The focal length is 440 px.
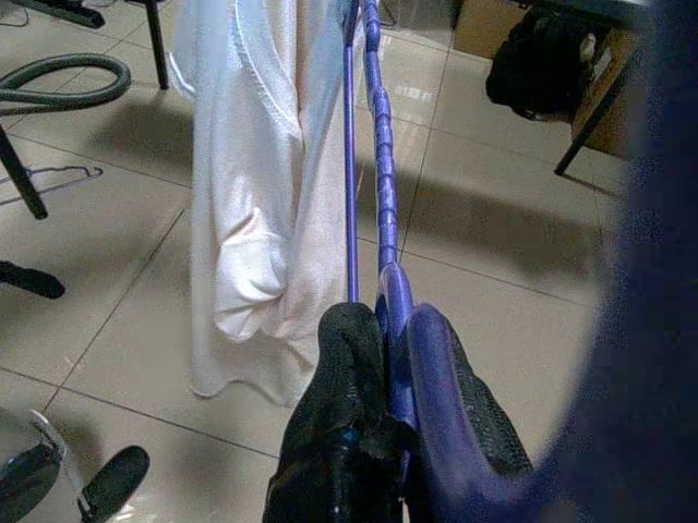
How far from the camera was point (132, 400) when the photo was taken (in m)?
0.81

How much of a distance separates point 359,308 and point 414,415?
0.03m

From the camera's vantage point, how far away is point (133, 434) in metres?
0.78

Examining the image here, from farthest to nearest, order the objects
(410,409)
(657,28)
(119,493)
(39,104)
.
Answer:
(39,104)
(119,493)
(410,409)
(657,28)

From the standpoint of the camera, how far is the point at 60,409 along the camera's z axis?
30.77 inches

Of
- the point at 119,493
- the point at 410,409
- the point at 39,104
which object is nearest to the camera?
the point at 410,409

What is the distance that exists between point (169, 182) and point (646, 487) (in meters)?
1.14

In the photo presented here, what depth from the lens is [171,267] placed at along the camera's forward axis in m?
0.96

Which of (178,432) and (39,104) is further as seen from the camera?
(39,104)

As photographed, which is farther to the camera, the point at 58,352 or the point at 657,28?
the point at 58,352

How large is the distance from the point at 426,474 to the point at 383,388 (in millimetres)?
15

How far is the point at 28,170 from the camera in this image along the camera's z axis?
3.414 feet

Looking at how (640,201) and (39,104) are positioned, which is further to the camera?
(39,104)

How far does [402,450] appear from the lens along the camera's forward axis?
6.2 centimetres

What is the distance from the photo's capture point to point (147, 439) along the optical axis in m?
0.78

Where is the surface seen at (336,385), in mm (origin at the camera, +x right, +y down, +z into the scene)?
(-2, 20, 67)

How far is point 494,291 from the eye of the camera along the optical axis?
1.05 m

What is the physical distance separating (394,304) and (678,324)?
5.0 cm

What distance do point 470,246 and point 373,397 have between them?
108.7 cm

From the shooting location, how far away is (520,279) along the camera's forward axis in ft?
3.54

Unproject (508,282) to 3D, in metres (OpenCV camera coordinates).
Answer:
(0.393, 0.066, 1.069)

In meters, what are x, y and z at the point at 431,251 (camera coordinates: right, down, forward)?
(0.204, -0.012, 1.084)
